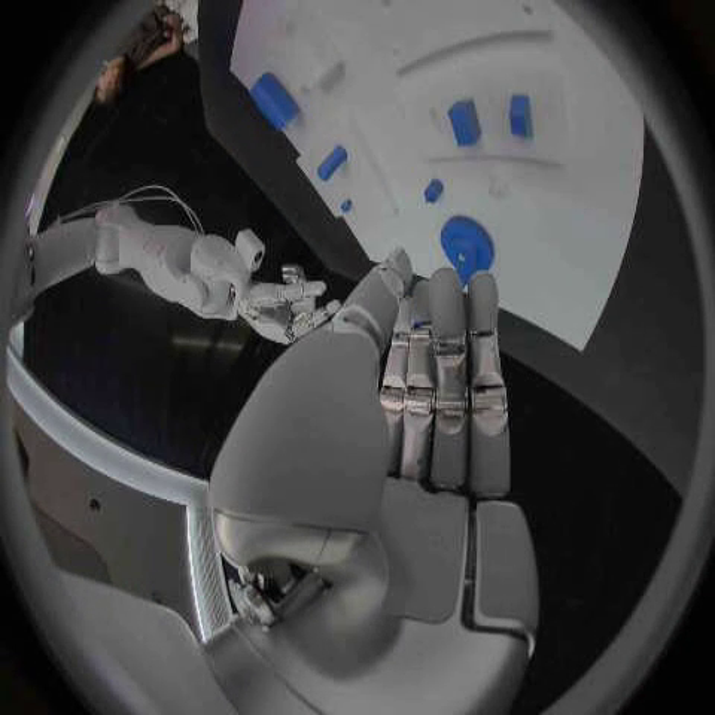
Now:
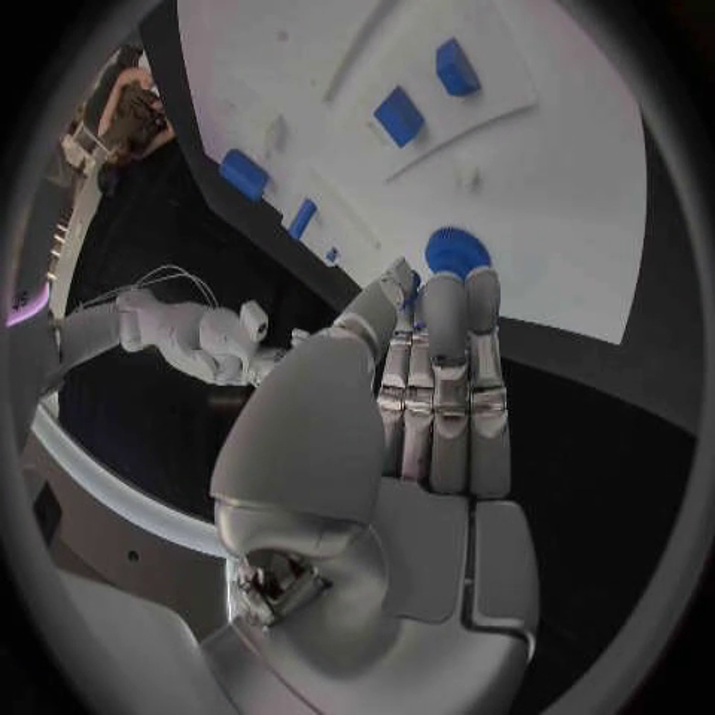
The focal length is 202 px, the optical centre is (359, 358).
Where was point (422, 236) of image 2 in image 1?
[441, 217]
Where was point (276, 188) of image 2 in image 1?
[303, 126]
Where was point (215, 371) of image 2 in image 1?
[204, 298]
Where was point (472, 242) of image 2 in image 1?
[484, 236]
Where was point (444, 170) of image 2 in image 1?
[481, 173]
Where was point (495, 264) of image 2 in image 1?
[497, 262]
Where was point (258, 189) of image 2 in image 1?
[284, 121]
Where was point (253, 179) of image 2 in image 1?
[285, 111]
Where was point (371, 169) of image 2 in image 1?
[416, 145]
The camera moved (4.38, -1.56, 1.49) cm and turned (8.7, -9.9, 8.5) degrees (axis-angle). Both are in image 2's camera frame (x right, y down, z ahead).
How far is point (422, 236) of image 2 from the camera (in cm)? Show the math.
Match in image 1: (441, 217)
Lens distortion: too large to triangulate
Depth by eye ≈ 17.0 cm
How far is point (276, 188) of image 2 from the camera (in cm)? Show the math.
Match in image 1: (303, 126)
Lens distortion: too large to triangulate
Depth by eye ≈ 22.3 cm
